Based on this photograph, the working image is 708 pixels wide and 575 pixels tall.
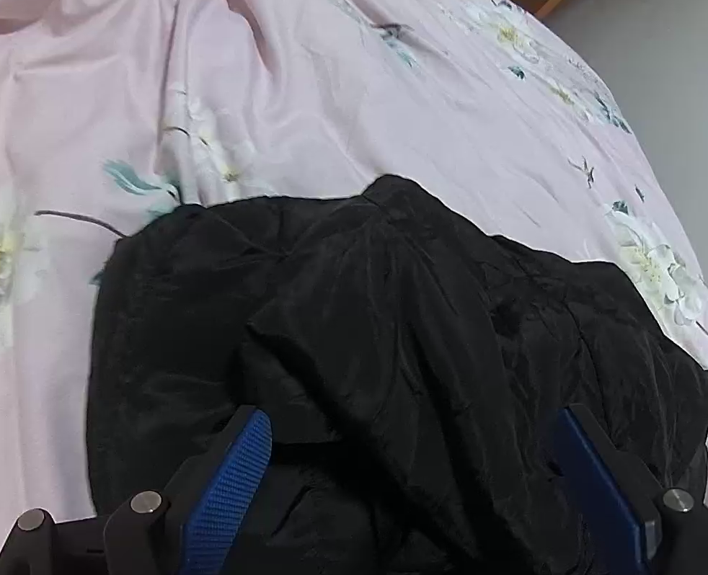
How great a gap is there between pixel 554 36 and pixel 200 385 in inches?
44.97

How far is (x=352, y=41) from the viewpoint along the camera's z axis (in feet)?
1.364

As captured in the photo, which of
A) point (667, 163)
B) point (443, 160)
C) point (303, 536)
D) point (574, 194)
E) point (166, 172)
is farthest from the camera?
point (667, 163)

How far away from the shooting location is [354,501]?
184 mm

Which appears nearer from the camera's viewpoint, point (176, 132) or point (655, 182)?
point (176, 132)

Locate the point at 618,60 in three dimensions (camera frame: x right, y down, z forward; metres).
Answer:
(1.235, -1.114, 1.642)

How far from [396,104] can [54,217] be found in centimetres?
33.6

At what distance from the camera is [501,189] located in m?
0.440

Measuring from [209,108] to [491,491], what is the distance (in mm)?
317

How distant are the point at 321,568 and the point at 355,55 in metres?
0.436

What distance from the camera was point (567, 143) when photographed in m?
0.586

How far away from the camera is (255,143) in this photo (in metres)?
0.321

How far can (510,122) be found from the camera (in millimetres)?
524

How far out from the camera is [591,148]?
618 mm

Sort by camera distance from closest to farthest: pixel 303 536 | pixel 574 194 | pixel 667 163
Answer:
pixel 303 536 → pixel 574 194 → pixel 667 163

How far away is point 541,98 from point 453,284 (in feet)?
1.972

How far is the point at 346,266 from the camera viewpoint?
0.188 metres

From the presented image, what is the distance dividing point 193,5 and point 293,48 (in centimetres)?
11.4

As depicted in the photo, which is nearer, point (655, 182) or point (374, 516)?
point (374, 516)

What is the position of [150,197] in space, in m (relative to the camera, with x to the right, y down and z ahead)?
(-0.130, -0.055, 0.255)

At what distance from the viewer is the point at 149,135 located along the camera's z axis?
10.96 inches

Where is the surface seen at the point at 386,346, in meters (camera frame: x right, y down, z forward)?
(0.013, 0.025, 0.181)

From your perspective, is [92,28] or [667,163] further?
[667,163]
